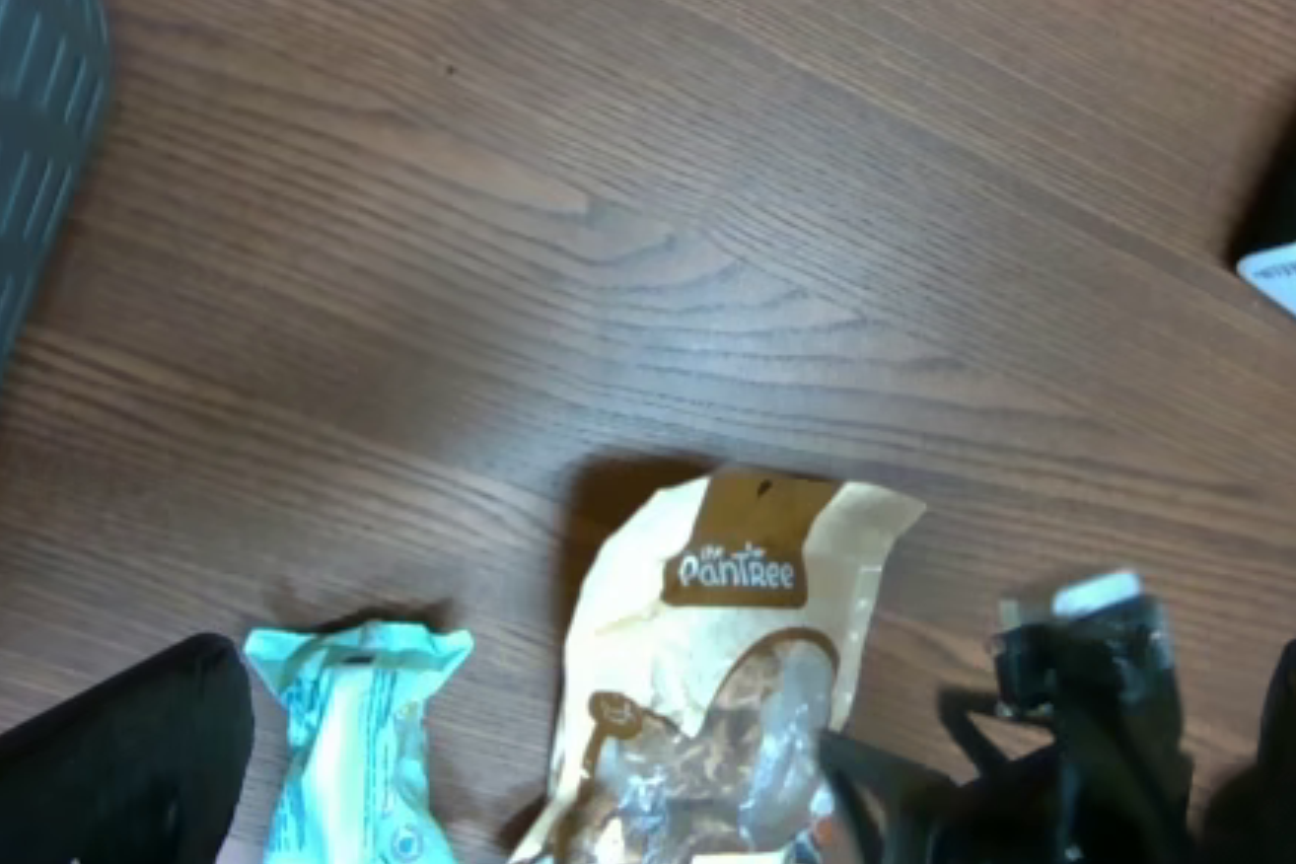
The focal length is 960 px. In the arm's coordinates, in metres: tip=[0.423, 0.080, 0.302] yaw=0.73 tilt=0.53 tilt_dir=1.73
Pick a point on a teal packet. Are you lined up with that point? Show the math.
Teal packet: pixel (353, 679)
Spot straight below the gripper: (509, 420)
Gap right in the picture ~ -0.056 m
Gap up in the picture ~ -0.088 m
Picture right, in the arm's axes = (cos(yaw), sin(yaw)) = (cos(0.73), sin(0.73)) = (0.745, 0.667)
Picture up, in the arm's axes = (-sin(yaw), cos(yaw)) = (-0.667, 0.745)
Move = gap right * picture right + gap up * picture up = -0.056 * (0.745, 0.667) + (-0.088) * (-0.667, 0.745) = (0.017, -0.103) m
Target = tip + move = (0.423, 0.080) + (0.017, -0.103) = (0.440, -0.023) m
Distance to move = sqrt(0.017**2 + (-0.103)**2) = 0.104 m
Lined up (within 0.02 m)? 0.104 >= 0.02, so no
